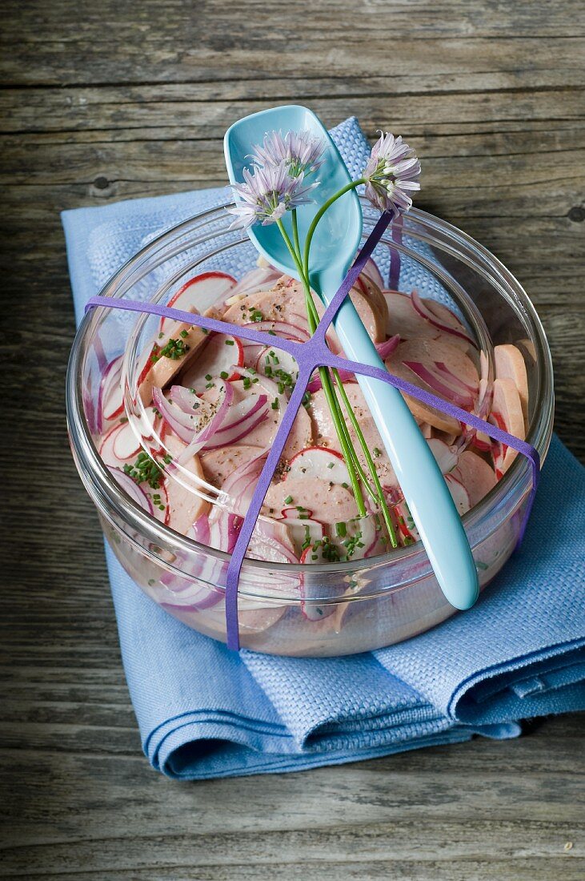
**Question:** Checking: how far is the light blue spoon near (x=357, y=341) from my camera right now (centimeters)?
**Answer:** 56.8

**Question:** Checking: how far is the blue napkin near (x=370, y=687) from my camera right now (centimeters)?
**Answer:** 63.2

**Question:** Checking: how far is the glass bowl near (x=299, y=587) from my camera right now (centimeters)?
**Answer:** 57.5

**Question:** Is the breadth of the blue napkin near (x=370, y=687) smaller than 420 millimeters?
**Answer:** yes

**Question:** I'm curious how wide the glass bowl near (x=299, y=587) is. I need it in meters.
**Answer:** 0.203

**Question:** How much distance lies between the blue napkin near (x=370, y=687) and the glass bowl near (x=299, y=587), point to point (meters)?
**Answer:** 0.081

